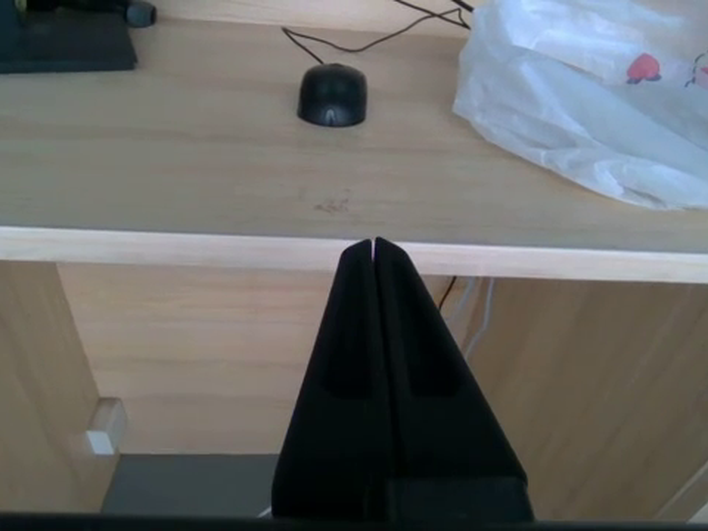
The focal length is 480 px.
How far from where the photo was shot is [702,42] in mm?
432

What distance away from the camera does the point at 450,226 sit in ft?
0.78

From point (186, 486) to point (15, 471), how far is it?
43.7cm

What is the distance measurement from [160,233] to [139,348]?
0.82 metres

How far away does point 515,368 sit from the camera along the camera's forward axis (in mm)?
756

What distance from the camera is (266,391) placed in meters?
1.03

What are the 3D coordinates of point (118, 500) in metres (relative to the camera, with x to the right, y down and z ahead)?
(-0.517, 0.518, 1.026)

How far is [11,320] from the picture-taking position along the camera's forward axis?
67.8 centimetres

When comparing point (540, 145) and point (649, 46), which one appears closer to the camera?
point (540, 145)

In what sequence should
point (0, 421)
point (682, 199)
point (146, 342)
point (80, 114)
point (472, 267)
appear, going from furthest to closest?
point (146, 342)
point (0, 421)
point (80, 114)
point (682, 199)
point (472, 267)

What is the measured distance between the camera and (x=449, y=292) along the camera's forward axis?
2.994ft

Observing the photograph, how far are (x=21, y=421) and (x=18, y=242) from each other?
664 mm

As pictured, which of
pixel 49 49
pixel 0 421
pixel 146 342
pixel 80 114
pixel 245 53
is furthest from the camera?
pixel 146 342

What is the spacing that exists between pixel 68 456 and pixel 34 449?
0.13 metres

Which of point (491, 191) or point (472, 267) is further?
point (491, 191)

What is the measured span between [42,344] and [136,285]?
0.570 feet

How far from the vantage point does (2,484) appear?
2.168 ft

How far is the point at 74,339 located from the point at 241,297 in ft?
1.07

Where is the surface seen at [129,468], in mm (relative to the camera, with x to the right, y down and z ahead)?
(-518, 468, 1080)

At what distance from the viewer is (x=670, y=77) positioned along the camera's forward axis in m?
0.44

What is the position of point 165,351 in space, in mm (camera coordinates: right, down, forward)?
(-374, 172, 942)

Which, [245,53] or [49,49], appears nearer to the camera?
[49,49]

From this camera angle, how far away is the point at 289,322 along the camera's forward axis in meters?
0.92
